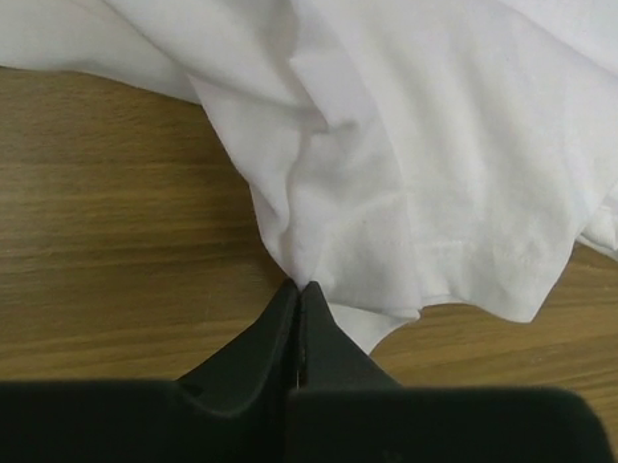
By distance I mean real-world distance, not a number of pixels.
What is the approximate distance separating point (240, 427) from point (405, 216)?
4.94 inches

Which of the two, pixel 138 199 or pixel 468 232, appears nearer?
pixel 138 199

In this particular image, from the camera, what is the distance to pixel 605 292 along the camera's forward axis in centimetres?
23.2

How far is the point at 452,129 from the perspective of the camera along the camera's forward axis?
6.31 inches

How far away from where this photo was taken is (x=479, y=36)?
15.3cm

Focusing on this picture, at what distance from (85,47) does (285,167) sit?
0.060m

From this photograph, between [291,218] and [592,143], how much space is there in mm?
106

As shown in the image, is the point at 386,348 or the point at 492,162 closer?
the point at 492,162

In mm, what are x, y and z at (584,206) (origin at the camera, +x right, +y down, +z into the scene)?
(94, -9, 174)

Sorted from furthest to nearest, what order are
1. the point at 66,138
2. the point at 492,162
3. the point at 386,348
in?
the point at 386,348 > the point at 492,162 > the point at 66,138

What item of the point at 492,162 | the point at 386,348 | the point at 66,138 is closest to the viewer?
the point at 66,138

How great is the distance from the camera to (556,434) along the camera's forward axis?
31mm

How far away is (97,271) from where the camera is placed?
158mm

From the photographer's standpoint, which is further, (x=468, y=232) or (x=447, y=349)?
(x=447, y=349)

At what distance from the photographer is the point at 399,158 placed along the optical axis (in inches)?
6.31

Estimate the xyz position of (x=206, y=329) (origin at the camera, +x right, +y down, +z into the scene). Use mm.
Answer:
(-35, 33, 177)

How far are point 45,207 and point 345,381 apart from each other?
109 mm

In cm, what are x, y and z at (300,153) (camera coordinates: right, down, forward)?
(-0.2, -2.2, 14.8)

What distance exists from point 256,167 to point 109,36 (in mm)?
50

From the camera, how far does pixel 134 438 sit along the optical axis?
0.032 meters

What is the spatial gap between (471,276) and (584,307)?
0.085 m

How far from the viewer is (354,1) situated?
5.67 inches

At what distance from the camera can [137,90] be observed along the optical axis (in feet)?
0.467
